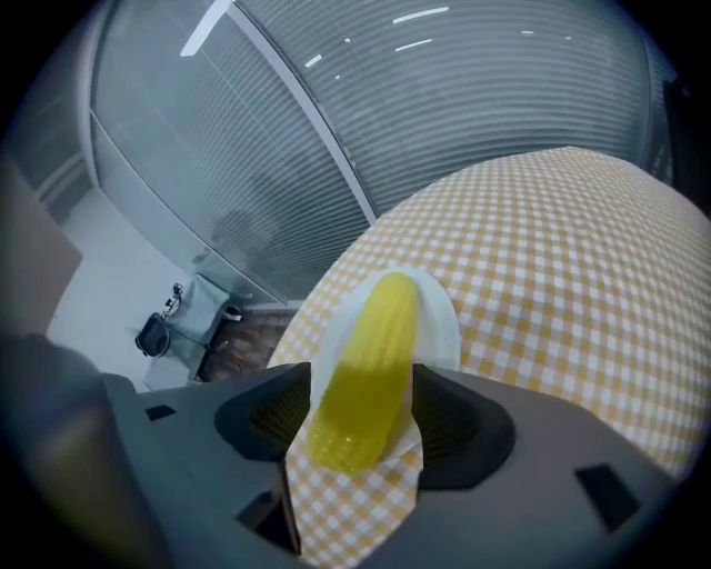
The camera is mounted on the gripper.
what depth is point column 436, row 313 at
roughly 13 cm
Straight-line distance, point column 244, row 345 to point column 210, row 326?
roughly 41 cm
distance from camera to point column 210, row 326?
roughly 136 cm
